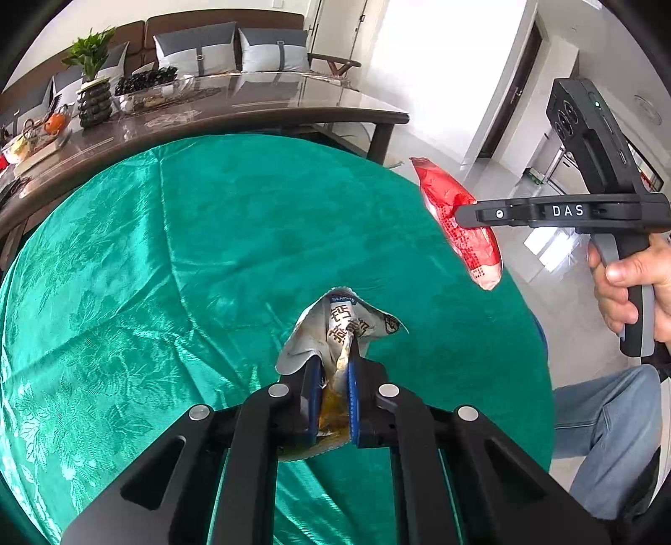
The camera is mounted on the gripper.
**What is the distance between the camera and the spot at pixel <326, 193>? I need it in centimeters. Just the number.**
29.6

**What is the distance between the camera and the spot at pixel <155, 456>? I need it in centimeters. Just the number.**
4.1

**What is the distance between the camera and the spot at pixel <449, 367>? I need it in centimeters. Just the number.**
17.8

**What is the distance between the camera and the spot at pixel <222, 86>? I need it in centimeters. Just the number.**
57.3

